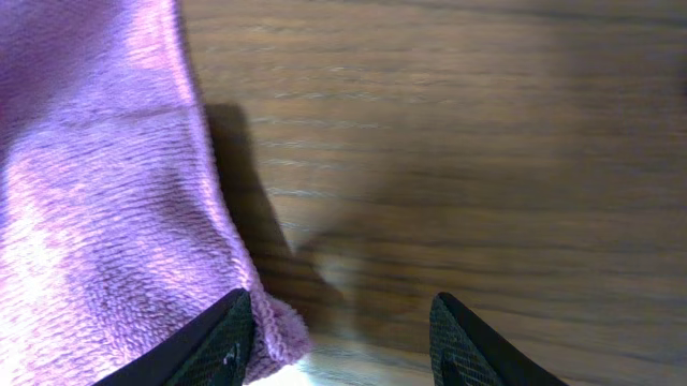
Query: Camera view: the purple cloth @ 122,251 left or right of the gripper?
Result: left
Query: How far must you still advance to be level with the purple cloth @ 122,251 (cm)? Number only.
Result: 1.1
Query: Tell me whether the purple cloth @ 122,251 is above or below the gripper axis in the wrist view, and how far. [cm]
Result: 1.4 up
